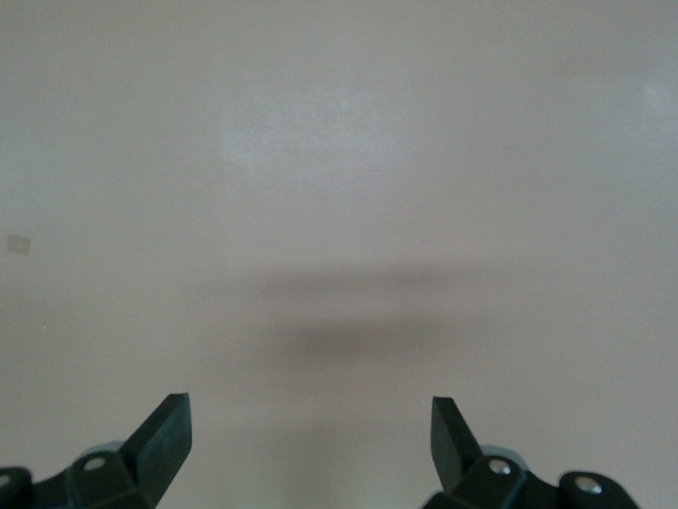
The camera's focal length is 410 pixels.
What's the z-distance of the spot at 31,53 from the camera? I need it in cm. The spot at 31,53 lies at roughly 50.6cm from the camera.
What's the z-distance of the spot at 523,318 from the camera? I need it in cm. The spot at 523,318 lies at roughly 56.2cm from the camera.
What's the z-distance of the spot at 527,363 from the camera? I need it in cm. The spot at 527,363 lies at roughly 57.1cm from the camera.
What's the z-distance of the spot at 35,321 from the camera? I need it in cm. The spot at 35,321 lies at roughly 55.2cm from the camera.
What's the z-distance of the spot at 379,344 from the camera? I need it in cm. The spot at 379,344 lies at roughly 56.5cm from the camera.
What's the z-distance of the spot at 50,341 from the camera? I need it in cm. The spot at 50,341 lies at roughly 55.7cm from the camera.
